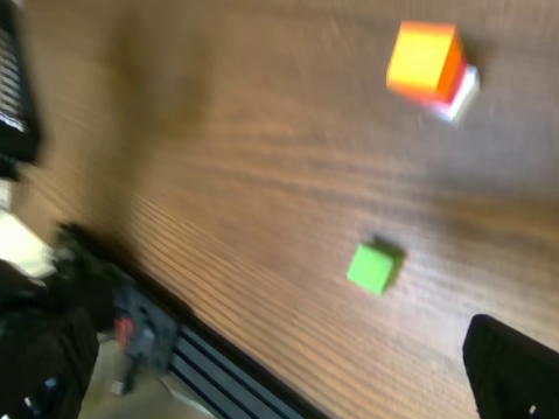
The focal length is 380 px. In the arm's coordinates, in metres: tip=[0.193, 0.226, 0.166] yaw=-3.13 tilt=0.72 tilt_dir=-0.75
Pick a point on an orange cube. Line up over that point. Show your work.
Orange cube: at (428, 63)
Going straight down, the gripper lands at: (426, 258)
Offset right in the image ≈ 0.010 m
Offset up in the image ≈ 0.106 m
Image right, in the arm's axes = (cos(yaw), sin(yaw)) = (cos(-3.13), sin(-3.13)) = (-1.000, -0.012)
Image up, in the arm's axes = (-sin(yaw), cos(yaw)) = (0.012, -1.000)
Move = offset right · image right + offset up · image up = 0.010 · (-1.000, -0.012) + 0.106 · (0.012, -1.000) = (-0.009, -0.106) m
Goal = tip + move = (0.193, 0.226) + (-0.009, -0.106) = (0.184, 0.120) m
Distance to move = √((-0.009)² + (-0.106)²) = 0.106 m
Already lined up (within 0.02 m)? 0.106 ≥ 0.02, so no
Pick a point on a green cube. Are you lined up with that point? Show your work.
Green cube: at (377, 262)
Going straight down, the gripper lands at: (426, 258)
Offset right in the image ≈ -0.028 m
Offset up in the image ≈ -0.003 m
Image right, in the arm's axes = (cos(yaw), sin(yaw)) = (cos(-3.13), sin(-3.13)) = (-1.000, -0.012)
Image up, in the arm's axes = (-sin(yaw), cos(yaw)) = (0.012, -1.000)
Move = offset right · image right + offset up · image up = -0.028 · (-1.000, -0.012) + (-0.003) · (0.012, -1.000) = (0.028, 0.003) m
Goal = tip + move = (0.193, 0.226) + (0.028, 0.003) = (0.221, 0.229) m
Distance to move = √(0.028² + 0.003²) = 0.028 m
Lined up (within 0.02 m)? 0.028 ≥ 0.02, so no
